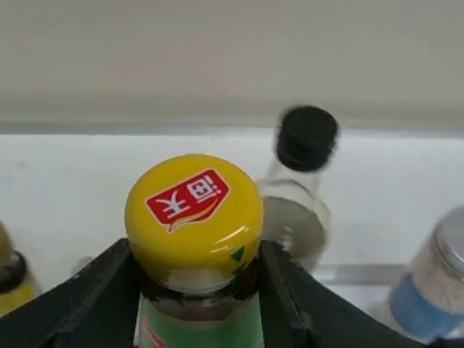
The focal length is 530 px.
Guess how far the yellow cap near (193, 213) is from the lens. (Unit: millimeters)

approximately 124 mm

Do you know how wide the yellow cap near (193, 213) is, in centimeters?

approximately 3.2 cm

